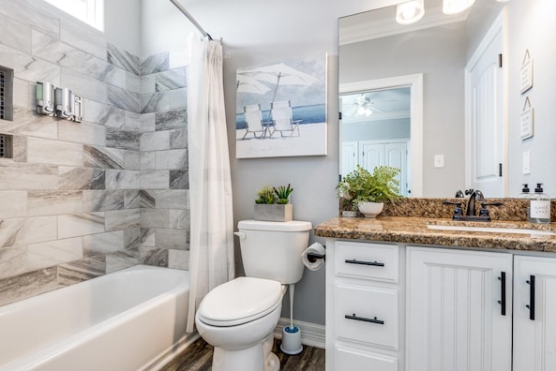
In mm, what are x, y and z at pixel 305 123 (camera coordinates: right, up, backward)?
(180, 412, -1879)

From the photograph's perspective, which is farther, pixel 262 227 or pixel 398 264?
pixel 262 227

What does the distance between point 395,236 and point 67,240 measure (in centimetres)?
197

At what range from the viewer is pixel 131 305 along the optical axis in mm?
2062

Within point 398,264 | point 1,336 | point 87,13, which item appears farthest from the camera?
point 87,13

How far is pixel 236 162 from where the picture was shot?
2.11 m

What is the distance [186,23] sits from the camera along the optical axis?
2299mm

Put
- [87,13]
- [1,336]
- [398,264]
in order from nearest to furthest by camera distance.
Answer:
1. [398,264]
2. [1,336]
3. [87,13]

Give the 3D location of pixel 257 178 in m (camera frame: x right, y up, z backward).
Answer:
(-0.15, 0.05, -2.05)

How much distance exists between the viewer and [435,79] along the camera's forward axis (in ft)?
5.31

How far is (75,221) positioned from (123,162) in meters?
0.57

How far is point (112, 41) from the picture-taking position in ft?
7.12

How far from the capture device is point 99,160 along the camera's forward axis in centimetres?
205

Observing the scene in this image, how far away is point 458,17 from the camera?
5.24ft

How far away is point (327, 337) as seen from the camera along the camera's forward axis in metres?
1.19

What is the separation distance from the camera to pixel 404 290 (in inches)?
43.3

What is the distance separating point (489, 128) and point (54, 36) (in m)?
2.62

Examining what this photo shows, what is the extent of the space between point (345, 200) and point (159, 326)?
4.39ft

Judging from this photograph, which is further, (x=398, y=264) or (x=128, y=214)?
(x=128, y=214)

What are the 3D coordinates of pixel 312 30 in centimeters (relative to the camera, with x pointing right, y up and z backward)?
(23, 103, -190)

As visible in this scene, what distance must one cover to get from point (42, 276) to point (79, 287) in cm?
22

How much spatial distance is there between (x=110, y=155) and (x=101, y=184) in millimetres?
226

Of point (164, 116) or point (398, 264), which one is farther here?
point (164, 116)
